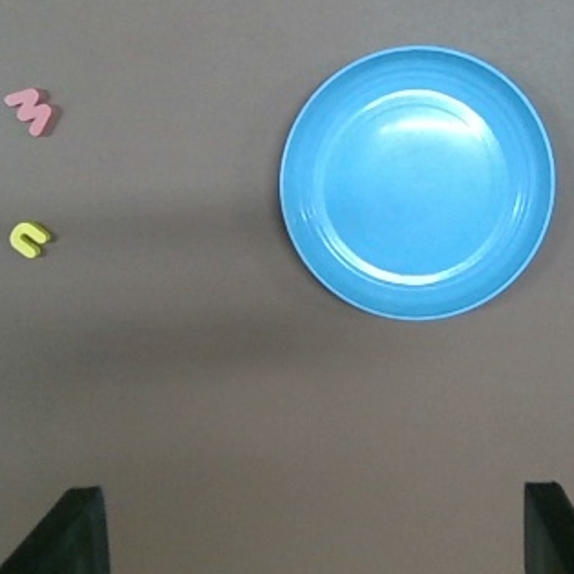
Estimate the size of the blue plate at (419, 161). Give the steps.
Real size: about 19.7 cm
Edges: (280, 182), (554, 182)
Size in pixels = 554 - 280 = 274 px
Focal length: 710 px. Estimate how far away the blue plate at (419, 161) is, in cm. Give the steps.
Depth = focal length * real size / size in pixels = 710 * 19.7 / 274 = 51.0 cm
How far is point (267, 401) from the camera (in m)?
0.556
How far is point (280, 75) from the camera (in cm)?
51.8
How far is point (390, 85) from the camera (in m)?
0.511
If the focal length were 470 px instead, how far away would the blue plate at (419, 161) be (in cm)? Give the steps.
Depth = focal length * real size / size in pixels = 470 * 19.7 / 274 = 33.8 cm
